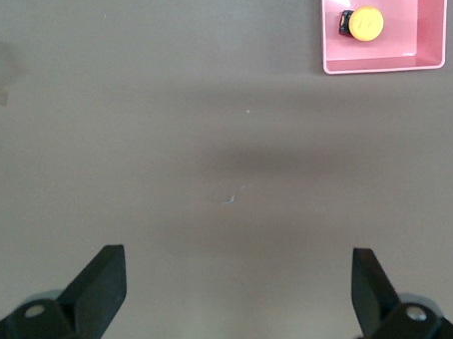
Is the gap between the fingertips and the yellow button smaller than 400 mm? -> Yes.
